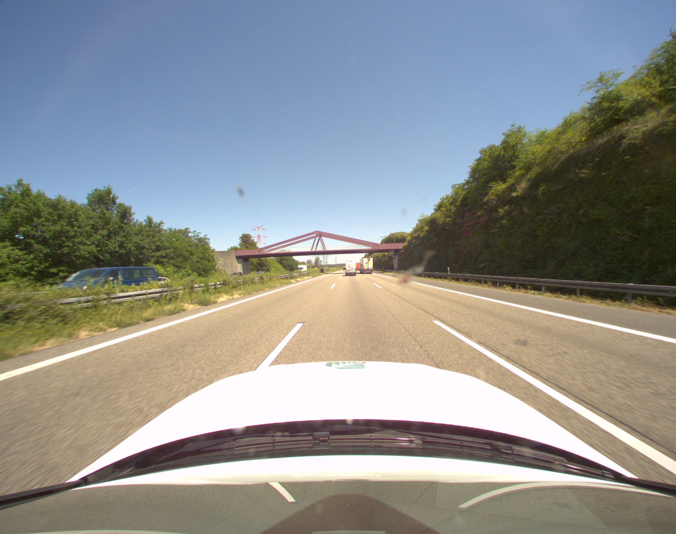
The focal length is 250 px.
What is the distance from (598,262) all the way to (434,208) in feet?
94.5

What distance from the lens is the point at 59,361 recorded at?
4.38m

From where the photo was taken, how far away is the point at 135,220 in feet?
131

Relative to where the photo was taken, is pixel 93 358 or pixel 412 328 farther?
pixel 412 328

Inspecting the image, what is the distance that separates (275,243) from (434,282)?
52.2m

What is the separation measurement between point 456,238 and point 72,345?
3232 cm

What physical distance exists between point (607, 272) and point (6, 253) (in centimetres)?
4610

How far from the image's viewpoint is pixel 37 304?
6160 mm

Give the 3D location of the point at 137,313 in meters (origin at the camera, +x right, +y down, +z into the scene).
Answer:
(-6.90, 1.57, 8.48)

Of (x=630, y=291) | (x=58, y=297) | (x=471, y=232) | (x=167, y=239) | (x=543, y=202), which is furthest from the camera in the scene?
(x=167, y=239)

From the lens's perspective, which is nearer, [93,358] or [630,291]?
[93,358]

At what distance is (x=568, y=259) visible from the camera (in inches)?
584

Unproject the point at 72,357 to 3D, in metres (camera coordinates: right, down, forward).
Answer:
(-4.90, 1.65, 4.59)

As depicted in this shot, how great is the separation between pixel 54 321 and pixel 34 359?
2.57 meters

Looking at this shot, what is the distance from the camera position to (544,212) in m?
17.4

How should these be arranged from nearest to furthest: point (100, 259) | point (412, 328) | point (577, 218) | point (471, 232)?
1. point (412, 328)
2. point (577, 218)
3. point (471, 232)
4. point (100, 259)

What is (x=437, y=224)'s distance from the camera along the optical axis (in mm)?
39121

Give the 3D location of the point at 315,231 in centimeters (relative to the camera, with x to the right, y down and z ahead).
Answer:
(-722, -890, 6731)

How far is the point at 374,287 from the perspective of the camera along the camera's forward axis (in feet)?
62.2

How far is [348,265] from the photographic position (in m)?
45.7

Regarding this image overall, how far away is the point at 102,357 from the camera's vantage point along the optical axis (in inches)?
179

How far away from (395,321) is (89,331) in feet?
25.8

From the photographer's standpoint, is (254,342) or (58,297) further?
(58,297)
